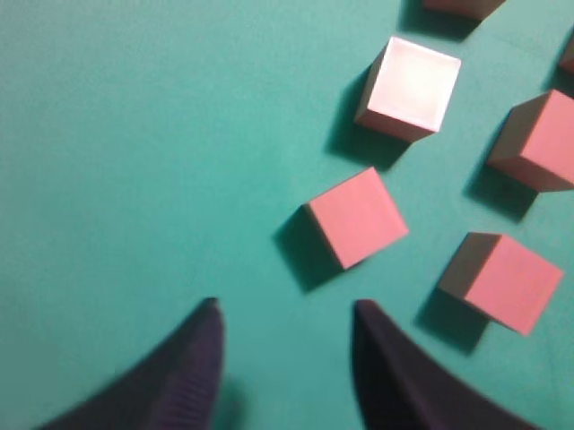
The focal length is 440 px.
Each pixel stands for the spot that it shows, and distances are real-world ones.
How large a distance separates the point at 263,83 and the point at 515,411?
0.190 m

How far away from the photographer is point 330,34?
0.205 m

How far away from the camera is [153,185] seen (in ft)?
0.650

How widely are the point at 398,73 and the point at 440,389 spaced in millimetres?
132

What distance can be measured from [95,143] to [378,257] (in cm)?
13.8

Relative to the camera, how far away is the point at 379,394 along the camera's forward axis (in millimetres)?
90

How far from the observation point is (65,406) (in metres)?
0.192

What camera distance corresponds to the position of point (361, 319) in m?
0.103

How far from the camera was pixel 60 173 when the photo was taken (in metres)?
0.195

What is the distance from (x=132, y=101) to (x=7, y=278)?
0.094 metres

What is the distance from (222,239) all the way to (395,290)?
83 mm

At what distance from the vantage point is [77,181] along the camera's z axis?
19.5 centimetres

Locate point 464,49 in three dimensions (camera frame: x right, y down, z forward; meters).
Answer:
(0.082, -0.070, 0.207)

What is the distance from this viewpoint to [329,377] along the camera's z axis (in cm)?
19.9

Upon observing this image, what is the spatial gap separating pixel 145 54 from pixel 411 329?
0.570 feet

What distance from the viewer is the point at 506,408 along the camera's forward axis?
0.203 m

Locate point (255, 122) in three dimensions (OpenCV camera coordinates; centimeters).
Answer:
(-1.6, -3.5, 20.2)

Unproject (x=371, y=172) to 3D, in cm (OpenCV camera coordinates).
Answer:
(3.3, -1.1, 17.6)
